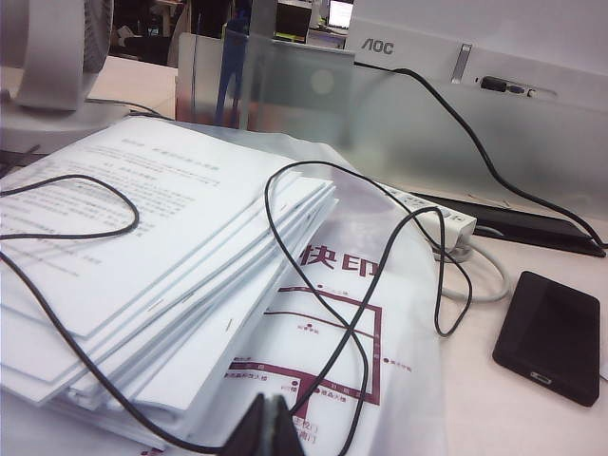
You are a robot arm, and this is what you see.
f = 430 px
Q1. Is the gap between the camera and the spot at pixel (572, 376) smaller than 0.2 m?
Options: No | Yes
A1. No

Q2. Would you say the spot at pixel (431, 264) sits under 0.81 m away from the camera?
Options: No | Yes
A2. Yes

Q3. how far away is the spot at pixel (159, 30) from the camera in this shot
Options: 3.936 m | 7.018 m | 12.513 m
A3. 3.936 m

Q4. How far does the spot at pixel (590, 47) lie from the point of view of this shot?
Options: 0.397 m | 0.730 m
A4. 0.730 m

Q5. what's the real distance the spot at pixel (590, 47) to the spot at pixel (431, 264)
Options: 1.237 m | 0.583 m | 0.274 m
A5. 0.583 m

Q6. Which is closer: the spot at pixel (159, 384), the spot at pixel (152, 209)?
Options: the spot at pixel (152, 209) | the spot at pixel (159, 384)
A6. the spot at pixel (159, 384)

